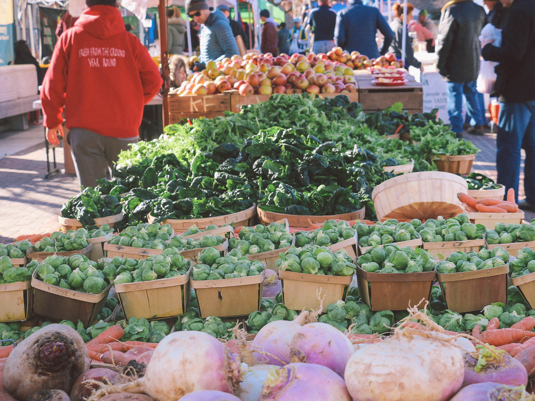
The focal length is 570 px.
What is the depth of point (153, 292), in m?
2.725
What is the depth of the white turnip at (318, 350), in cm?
154.8
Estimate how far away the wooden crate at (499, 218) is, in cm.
377.1
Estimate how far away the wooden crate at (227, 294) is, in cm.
272.7
